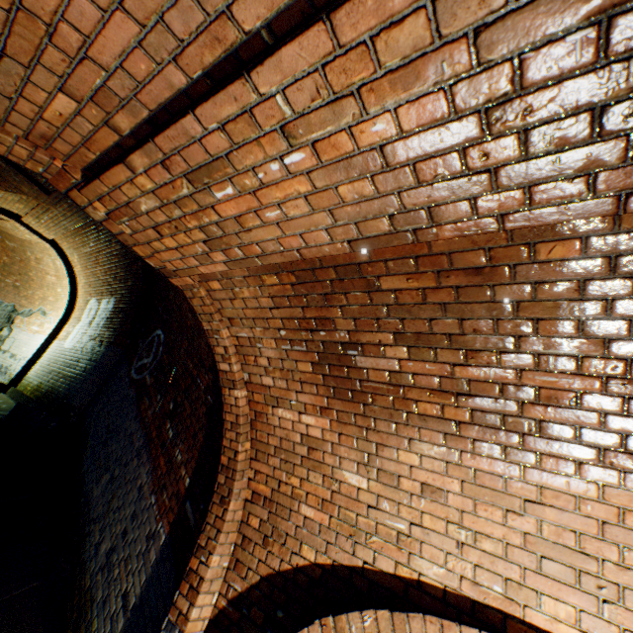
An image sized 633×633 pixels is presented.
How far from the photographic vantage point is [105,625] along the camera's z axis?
3.18 m

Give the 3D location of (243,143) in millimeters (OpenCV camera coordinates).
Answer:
(-282, -669, 1228)

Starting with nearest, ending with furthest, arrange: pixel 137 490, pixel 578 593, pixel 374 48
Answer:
1. pixel 374 48
2. pixel 578 593
3. pixel 137 490

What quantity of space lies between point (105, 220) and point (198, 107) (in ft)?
4.92

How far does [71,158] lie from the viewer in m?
1.84

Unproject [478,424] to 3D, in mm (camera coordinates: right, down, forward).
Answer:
(908, 608, 1776)

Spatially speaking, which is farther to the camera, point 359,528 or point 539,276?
point 359,528

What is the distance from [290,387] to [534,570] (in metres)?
1.83

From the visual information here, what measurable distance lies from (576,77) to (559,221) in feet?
1.42

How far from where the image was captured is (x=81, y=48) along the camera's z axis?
1169 millimetres

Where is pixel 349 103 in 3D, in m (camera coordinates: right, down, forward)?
(0.10, -0.65, 0.97)

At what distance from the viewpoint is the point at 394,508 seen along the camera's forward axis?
2.15m

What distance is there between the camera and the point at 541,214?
3.43 ft

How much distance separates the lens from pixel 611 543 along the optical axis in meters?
1.49

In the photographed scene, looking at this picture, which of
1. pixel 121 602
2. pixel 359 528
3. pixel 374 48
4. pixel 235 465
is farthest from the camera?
pixel 121 602

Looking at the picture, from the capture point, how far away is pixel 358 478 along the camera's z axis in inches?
91.4

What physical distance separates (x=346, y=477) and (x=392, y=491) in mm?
365

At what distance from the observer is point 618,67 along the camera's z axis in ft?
2.31

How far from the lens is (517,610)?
5.55 feet

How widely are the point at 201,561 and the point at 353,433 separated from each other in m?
1.86

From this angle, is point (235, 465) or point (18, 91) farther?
point (235, 465)

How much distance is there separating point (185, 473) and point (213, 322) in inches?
83.7
